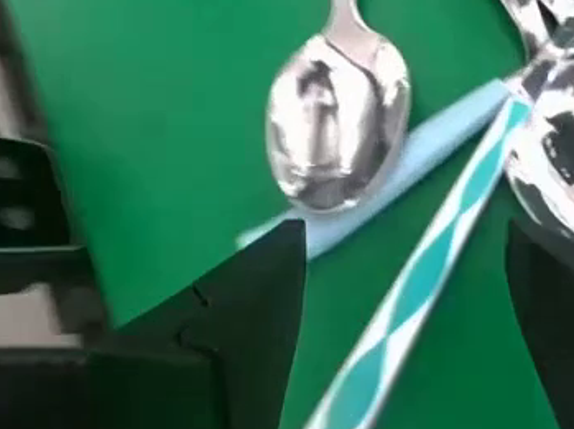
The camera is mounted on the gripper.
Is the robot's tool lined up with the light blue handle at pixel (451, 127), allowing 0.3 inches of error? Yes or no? no
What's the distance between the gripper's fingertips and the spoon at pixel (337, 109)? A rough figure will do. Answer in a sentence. Measured from the fingertips, the spoon at pixel (337, 109) is 2 inches away.
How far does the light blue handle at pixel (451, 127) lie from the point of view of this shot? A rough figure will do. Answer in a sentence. The depth at the light blue handle at pixel (451, 127) is 6 inches.
